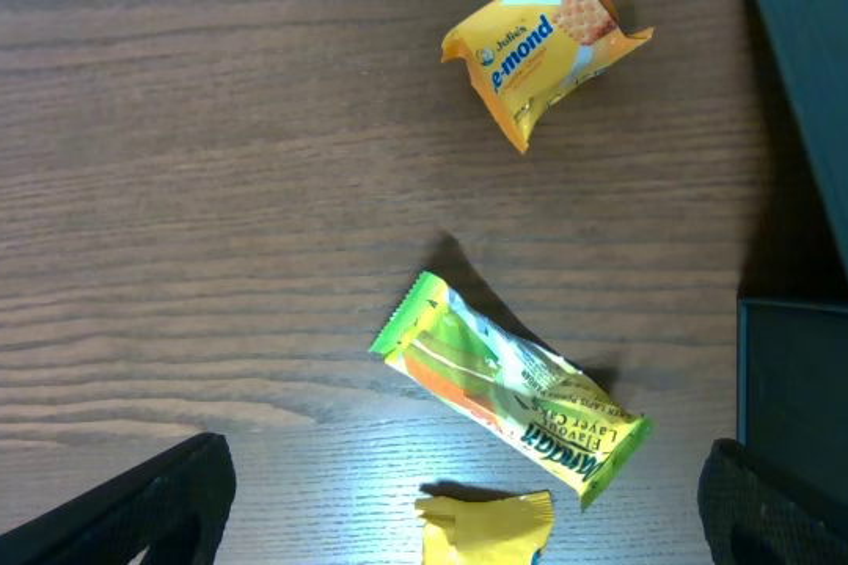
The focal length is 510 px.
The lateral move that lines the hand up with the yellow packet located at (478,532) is 0.7 centimetres to the right.
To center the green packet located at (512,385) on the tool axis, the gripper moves 2.2 centimetres to the right and 6.8 centimetres down.
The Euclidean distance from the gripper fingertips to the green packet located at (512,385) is 13.3 centimetres.
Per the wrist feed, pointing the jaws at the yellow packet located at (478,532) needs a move down.
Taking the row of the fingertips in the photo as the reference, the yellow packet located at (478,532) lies below it.
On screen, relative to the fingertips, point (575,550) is lower.
